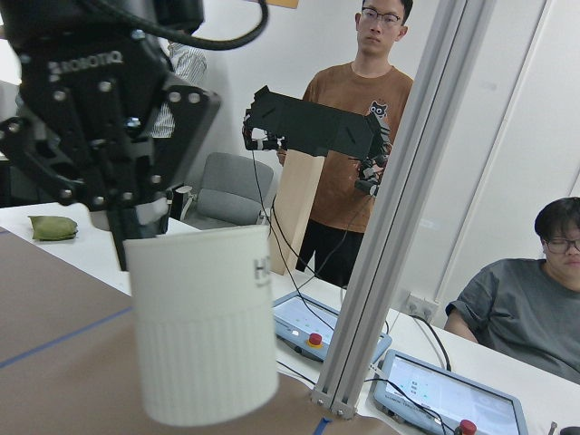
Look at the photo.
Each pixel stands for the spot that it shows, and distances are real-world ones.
**how far apart point (245,388) and point (521,143)**
I get 235.8 centimeters.

**Length of the straight line joining point (20,48) and point (510,392)?**
Around 115.4 centimeters.

**From the camera's point of view, is point (138,57) or point (521,143) farther away?**
Point (521,143), it's more distant.

**quick q: point (20,48) farther from cam than point (529,67)? Reply YES or NO.**
NO.

**I'd like to know the distance between point (197,256) and point (529,67).**
Roughly 240.5 centimeters.

